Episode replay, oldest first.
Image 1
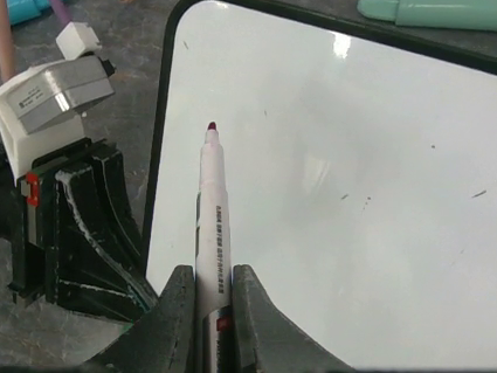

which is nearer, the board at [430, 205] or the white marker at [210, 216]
The white marker
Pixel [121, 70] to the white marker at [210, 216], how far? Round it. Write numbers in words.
Forty centimetres
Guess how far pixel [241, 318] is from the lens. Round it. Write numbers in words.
Ten centimetres
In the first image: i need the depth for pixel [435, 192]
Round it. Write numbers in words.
Twenty-three centimetres
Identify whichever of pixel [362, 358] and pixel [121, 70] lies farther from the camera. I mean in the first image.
Pixel [121, 70]
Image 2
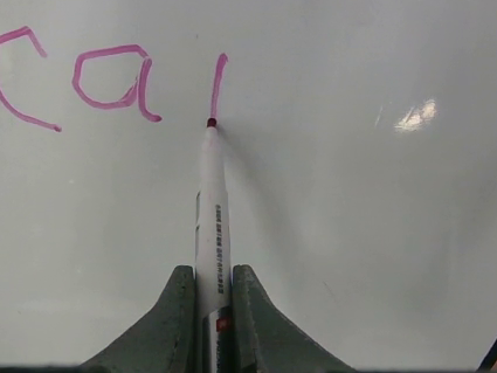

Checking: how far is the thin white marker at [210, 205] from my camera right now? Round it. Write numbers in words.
Fifteen centimetres
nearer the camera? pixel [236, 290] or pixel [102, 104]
Pixel [236, 290]
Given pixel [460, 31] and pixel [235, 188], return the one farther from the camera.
Pixel [235, 188]
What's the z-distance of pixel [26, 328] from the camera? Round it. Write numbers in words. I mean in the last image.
Twenty-six centimetres
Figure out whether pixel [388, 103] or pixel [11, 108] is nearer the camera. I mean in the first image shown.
Pixel [388, 103]
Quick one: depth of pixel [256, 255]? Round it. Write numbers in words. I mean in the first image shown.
Twenty-seven centimetres
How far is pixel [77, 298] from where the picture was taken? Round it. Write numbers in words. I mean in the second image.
Twenty-four centimetres
